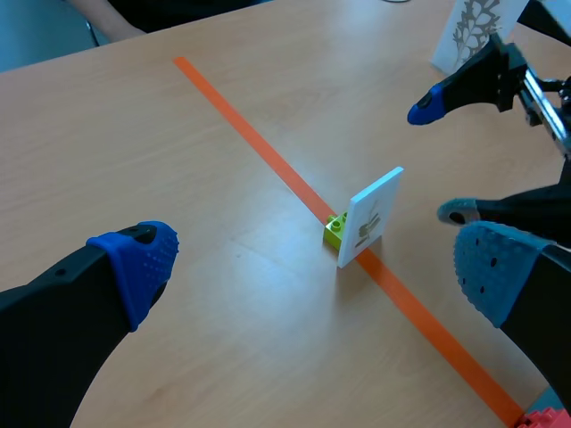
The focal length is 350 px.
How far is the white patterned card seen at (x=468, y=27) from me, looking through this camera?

18.8 inches

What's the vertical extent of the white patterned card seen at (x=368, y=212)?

3.5 inches

